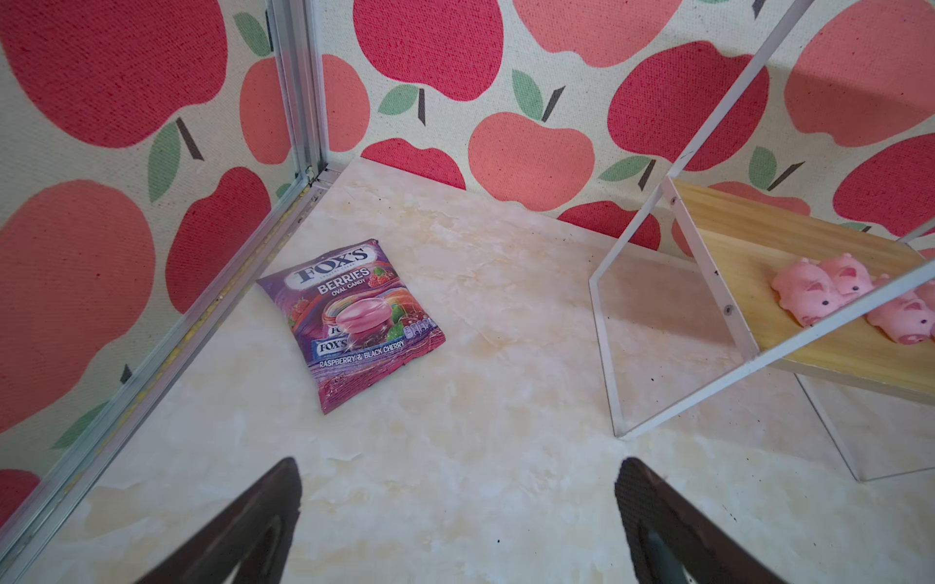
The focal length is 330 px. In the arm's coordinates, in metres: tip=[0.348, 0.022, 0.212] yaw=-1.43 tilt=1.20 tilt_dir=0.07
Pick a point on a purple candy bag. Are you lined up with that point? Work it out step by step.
Purple candy bag: at (353, 318)
Where the gripper would land if lowered vertically: (408, 550)
Error right in the image ≈ -0.070 m
Error up in the image ≈ 0.162 m
Image right, in the arm's axes = (cos(yaw), sin(yaw)) = (cos(-1.43), sin(-1.43)) = (0.140, -0.990)
Image up, in the arm's axes = (-sin(yaw), cos(yaw)) = (0.990, 0.140)
Move = error right × image right + error up × image up = -0.070 × (0.140, -0.990) + 0.162 × (0.990, 0.140) = (0.151, 0.092) m
Target = tip + move = (0.348, 0.022) + (0.151, 0.092) = (0.499, 0.114) m
Length of the move = √(0.151² + 0.092²) = 0.177 m
Lined up (within 0.02 m)? 0.177 ≥ 0.02, so no
